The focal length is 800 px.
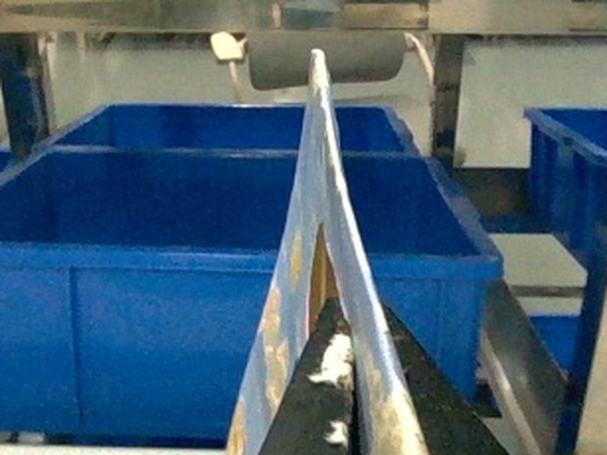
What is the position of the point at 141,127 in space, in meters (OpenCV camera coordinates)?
(-0.255, -0.158, 1.248)

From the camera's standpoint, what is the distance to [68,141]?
105.4 centimetres

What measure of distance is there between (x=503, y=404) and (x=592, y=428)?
0.742ft

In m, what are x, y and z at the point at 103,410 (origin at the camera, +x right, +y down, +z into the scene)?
(-0.164, 0.149, 0.668)

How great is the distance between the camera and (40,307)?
634 millimetres

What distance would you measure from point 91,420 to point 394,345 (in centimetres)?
62.9

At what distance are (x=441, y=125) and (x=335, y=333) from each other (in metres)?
1.126

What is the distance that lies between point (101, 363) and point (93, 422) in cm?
5.6

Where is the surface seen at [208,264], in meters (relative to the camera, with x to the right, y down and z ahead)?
(-0.072, 0.027, 0.609)

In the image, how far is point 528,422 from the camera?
767 mm

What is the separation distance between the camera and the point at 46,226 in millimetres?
925

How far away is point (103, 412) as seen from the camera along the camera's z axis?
2.193ft

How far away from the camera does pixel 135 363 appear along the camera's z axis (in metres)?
0.652

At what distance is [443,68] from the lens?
113.6cm

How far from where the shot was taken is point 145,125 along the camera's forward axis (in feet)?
4.089

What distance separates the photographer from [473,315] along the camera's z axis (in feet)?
2.096
